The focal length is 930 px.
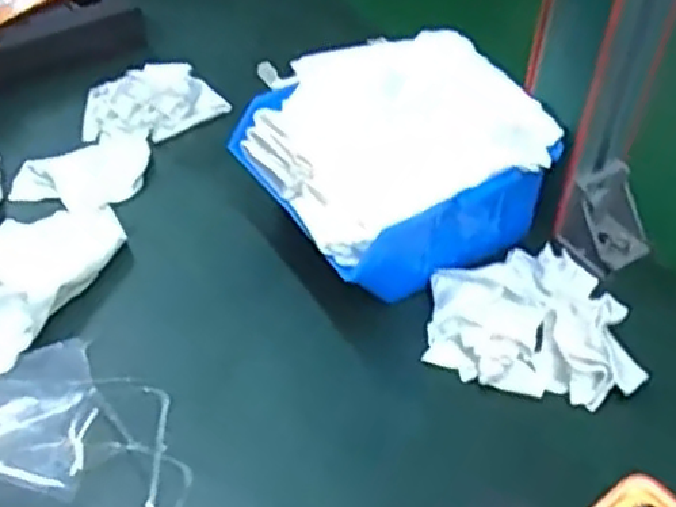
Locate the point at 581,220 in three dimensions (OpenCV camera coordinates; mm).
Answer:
(131, -18, 495)

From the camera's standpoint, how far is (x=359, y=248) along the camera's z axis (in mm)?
439

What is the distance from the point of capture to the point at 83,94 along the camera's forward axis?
0.59 meters

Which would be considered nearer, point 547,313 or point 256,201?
point 547,313

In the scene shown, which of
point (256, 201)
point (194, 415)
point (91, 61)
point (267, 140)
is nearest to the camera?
point (194, 415)

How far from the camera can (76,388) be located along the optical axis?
439 mm

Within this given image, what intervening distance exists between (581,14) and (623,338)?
0.16 m

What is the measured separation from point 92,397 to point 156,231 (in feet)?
0.38

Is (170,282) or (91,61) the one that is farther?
(91,61)

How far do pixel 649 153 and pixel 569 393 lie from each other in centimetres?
51.0

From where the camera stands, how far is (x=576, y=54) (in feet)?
1.45

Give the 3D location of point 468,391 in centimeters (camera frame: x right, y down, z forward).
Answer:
(6.2, 6.6, 44.2)

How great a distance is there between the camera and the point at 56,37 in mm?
598

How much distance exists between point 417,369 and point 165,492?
0.429ft

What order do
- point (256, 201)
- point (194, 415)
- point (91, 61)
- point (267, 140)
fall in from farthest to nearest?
point (91, 61), point (256, 201), point (267, 140), point (194, 415)

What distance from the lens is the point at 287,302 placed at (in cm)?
48.3

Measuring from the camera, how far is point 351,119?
0.48 metres

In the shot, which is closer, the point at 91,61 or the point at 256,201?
the point at 256,201

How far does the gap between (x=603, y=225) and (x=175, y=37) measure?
0.31m

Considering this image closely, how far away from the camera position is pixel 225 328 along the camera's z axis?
1.544 feet

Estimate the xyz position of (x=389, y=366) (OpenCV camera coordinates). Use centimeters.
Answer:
(2.5, 5.5, 45.3)

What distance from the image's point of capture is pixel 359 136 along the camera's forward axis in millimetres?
473

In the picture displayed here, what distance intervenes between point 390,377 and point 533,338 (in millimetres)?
72
